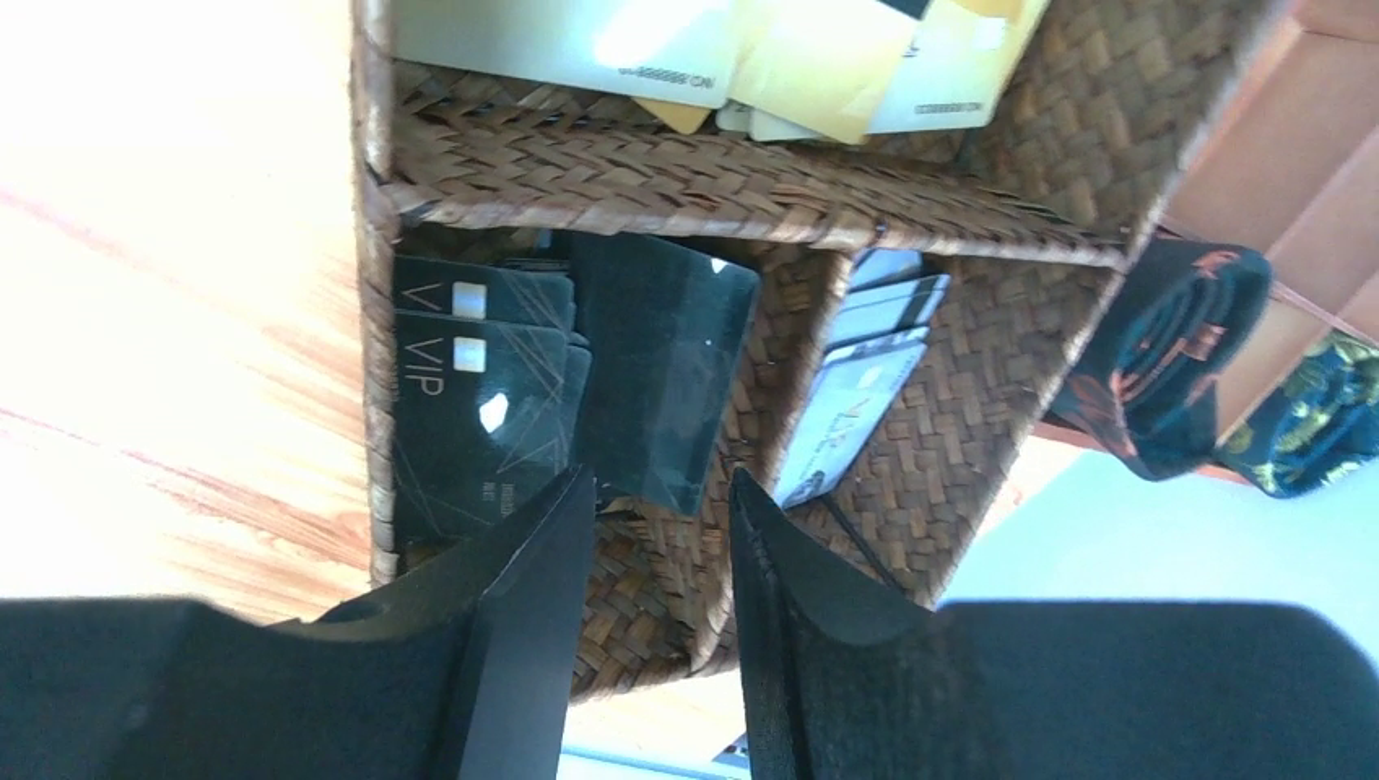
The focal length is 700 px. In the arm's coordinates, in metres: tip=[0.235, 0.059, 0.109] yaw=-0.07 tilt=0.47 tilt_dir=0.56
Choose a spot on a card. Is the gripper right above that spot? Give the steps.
Card: pixel (825, 47)
Spot straight below the gripper: (572, 327)
Error right in the image ≈ 0.076 m
Error up in the image ≈ 0.070 m
Image right, in the arm's axes = (cos(yaw), sin(yaw)) = (cos(-0.07), sin(-0.07)) = (0.998, -0.070)
Image up, in the arm's axes = (-sin(yaw), cos(yaw)) = (0.070, 0.998)
Move = error right × image right + error up × image up = 0.076 × (0.998, -0.070) + 0.070 × (0.070, 0.998) = (0.081, 0.065) m
Target = tip + move = (0.235, 0.059) + (0.081, 0.065) = (0.316, 0.124) m
Distance to move = √(0.081² + 0.065²) = 0.104 m
Lined up (within 0.02 m)? 0.104 ≥ 0.02, so no
